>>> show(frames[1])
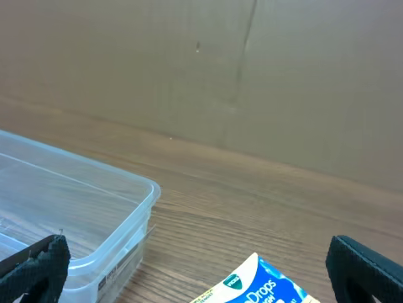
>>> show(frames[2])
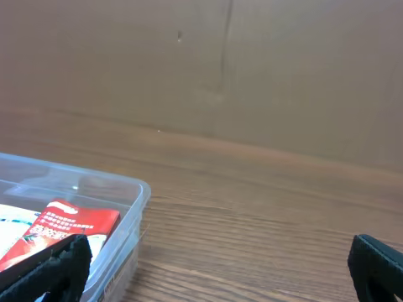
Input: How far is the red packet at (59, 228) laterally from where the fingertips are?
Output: Best guess: 14.3 cm left.
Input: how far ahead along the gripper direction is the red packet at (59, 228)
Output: About 12.2 cm along the axis.
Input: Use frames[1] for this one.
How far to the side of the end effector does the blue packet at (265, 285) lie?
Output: Looks like 7.1 cm right.
